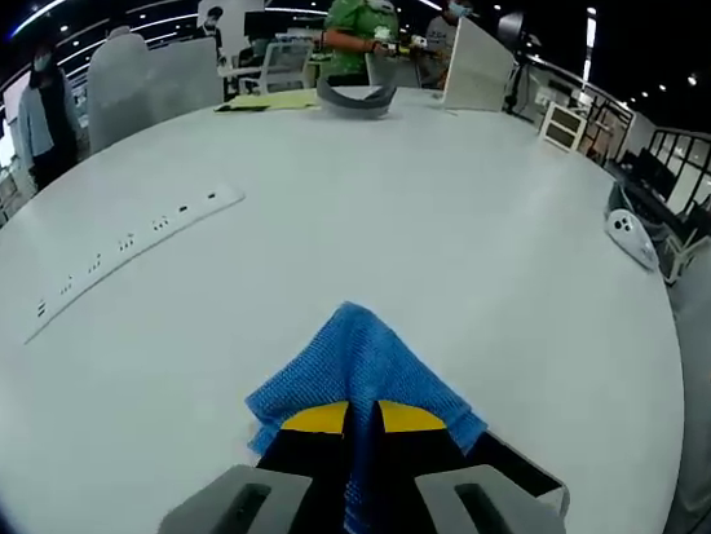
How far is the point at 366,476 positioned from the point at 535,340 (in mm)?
159

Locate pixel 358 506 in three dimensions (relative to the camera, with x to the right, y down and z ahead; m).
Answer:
(0.001, 0.097, 0.080)

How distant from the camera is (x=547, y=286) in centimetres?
21.3

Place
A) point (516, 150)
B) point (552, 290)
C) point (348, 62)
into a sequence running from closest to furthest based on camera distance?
point (552, 290), point (516, 150), point (348, 62)

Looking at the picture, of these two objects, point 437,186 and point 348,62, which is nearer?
point 437,186

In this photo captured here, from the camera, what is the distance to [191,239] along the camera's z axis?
0.694 feet

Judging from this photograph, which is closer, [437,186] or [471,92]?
[437,186]

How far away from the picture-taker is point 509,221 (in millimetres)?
285

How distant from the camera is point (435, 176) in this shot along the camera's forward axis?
0.340 metres

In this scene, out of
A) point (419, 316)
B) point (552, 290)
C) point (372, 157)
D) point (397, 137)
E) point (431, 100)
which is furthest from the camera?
point (431, 100)

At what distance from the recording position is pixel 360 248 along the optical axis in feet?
0.722

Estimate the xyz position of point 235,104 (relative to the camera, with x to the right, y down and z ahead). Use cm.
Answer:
(-30.9, -43.0, 57.2)

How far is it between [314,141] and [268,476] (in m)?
0.425

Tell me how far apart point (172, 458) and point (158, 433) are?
1.7 cm

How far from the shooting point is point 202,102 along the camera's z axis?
6.074 feet

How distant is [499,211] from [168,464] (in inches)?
15.18

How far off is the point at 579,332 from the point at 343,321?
21.2 cm

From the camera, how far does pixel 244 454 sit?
10.5 cm

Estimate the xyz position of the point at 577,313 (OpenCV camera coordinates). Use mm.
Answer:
(209, 40, 192)

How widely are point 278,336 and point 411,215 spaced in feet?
0.570

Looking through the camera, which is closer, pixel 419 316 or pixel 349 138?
pixel 419 316

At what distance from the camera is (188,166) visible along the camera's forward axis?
324mm

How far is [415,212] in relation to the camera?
268 mm
